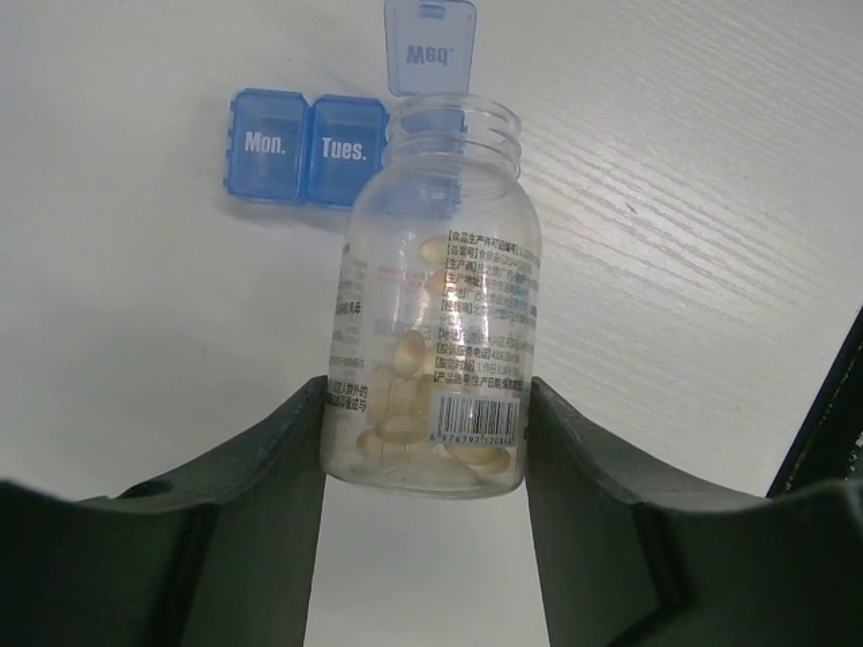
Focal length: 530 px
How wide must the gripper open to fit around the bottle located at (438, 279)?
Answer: 4.8 cm
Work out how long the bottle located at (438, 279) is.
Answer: 9.2 cm
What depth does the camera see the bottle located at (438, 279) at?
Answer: 11.6 cm
